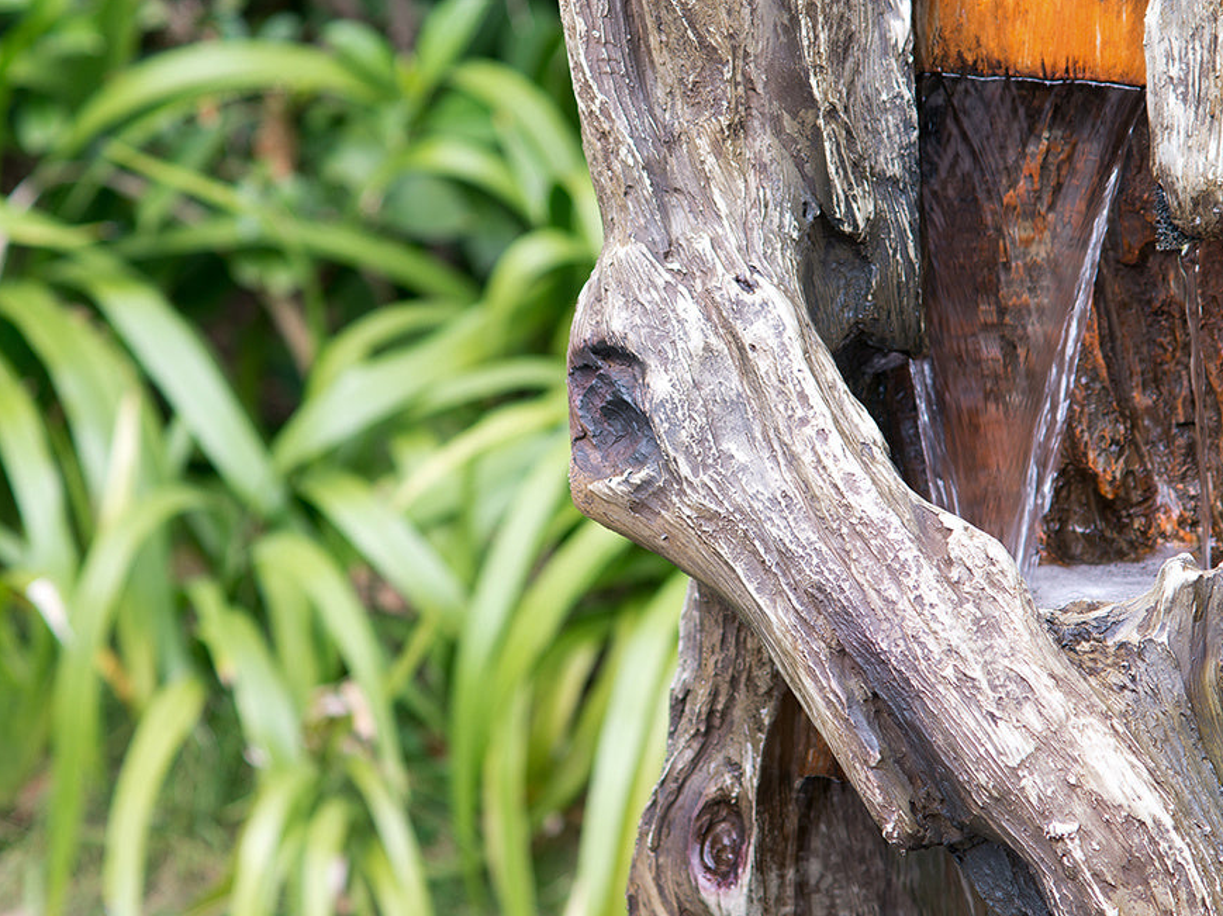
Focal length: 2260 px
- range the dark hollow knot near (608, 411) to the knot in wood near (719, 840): 0.28 meters
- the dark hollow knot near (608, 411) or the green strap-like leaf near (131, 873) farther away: the green strap-like leaf
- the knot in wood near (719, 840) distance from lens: 1.27 meters
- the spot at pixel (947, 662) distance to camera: 1.06 meters
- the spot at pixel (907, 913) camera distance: 1.32 meters
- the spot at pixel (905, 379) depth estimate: 1.27 meters
